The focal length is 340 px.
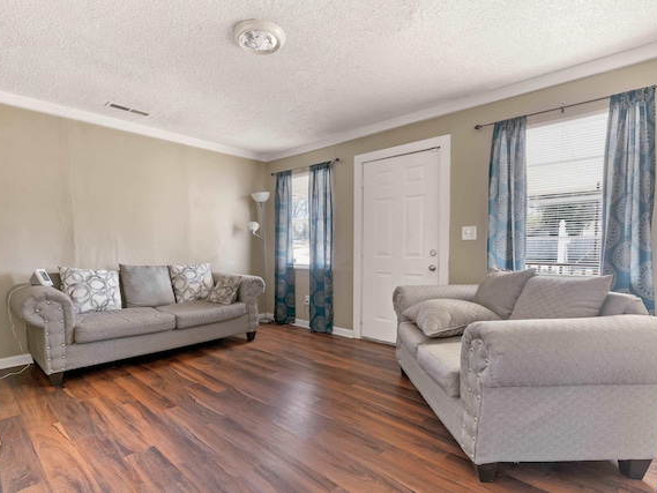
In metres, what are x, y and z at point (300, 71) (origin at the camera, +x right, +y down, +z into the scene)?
(-0.22, -1.36, 2.63)

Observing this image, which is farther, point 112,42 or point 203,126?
point 203,126

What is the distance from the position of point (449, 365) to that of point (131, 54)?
9.44ft

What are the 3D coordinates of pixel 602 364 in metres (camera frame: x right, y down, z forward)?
(1.12, 0.48, 1.43)

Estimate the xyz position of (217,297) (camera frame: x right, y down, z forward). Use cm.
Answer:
(-124, 57, 376)

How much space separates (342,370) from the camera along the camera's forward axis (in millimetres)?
2976

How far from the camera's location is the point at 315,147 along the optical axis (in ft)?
14.6

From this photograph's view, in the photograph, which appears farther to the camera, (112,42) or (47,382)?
(47,382)

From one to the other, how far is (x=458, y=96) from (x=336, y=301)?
2.57m

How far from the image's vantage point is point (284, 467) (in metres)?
1.65

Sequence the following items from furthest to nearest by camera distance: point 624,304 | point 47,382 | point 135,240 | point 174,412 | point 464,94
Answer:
point 135,240, point 464,94, point 47,382, point 174,412, point 624,304

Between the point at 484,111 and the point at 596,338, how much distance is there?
232 centimetres

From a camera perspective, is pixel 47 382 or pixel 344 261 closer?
pixel 47 382

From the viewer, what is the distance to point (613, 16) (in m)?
2.07

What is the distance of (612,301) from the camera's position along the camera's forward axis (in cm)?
186

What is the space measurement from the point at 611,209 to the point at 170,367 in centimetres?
369

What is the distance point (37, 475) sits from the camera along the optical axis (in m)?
1.55

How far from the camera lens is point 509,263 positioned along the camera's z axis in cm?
288

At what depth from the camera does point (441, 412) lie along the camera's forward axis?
190 centimetres

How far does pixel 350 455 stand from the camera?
5.76ft

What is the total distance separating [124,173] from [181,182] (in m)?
0.66

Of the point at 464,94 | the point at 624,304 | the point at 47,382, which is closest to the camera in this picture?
the point at 624,304

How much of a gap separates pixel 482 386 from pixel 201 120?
356 centimetres
